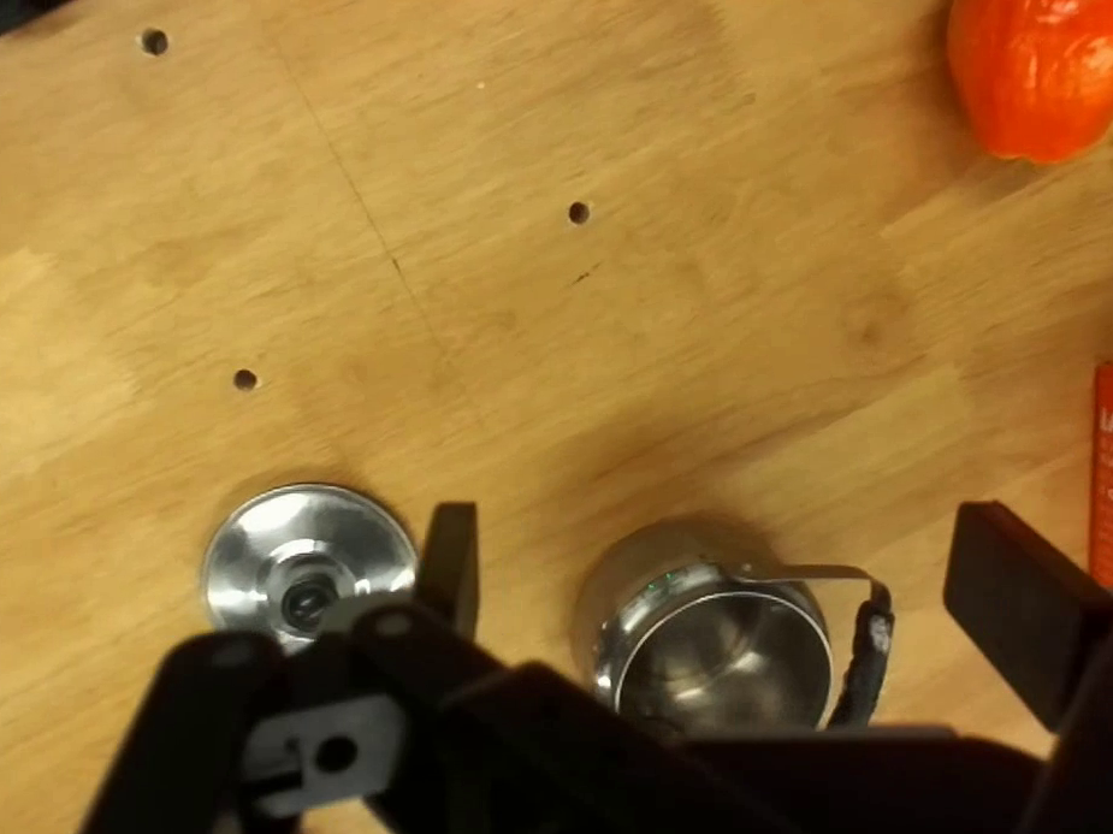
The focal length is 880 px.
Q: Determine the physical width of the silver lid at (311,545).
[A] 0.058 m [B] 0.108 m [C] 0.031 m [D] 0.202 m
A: A
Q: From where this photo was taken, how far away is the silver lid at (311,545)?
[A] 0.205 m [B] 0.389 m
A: B
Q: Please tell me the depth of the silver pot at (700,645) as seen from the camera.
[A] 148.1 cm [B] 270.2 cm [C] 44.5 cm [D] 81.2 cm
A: C
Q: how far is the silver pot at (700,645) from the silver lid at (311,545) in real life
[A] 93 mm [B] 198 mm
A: B
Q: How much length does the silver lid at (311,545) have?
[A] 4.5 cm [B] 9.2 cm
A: B
